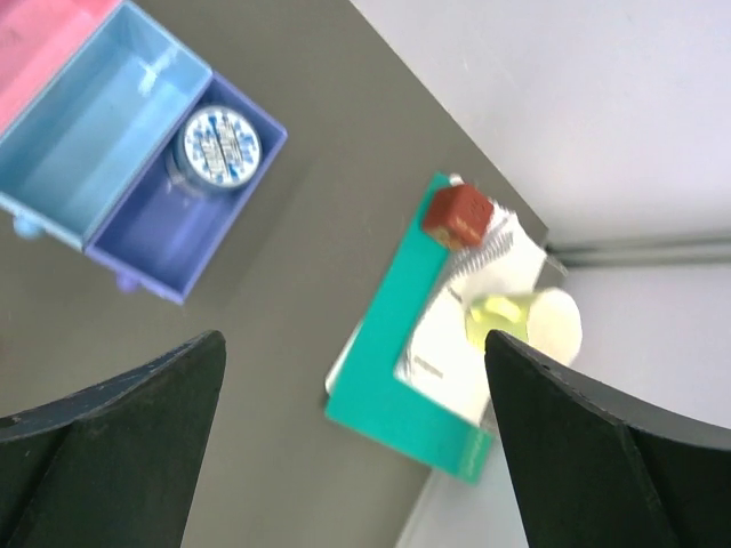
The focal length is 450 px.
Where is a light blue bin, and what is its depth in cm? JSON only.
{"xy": [85, 137], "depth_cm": 36.6}
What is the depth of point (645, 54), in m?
0.385
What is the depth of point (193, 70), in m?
0.357
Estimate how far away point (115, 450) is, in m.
0.082
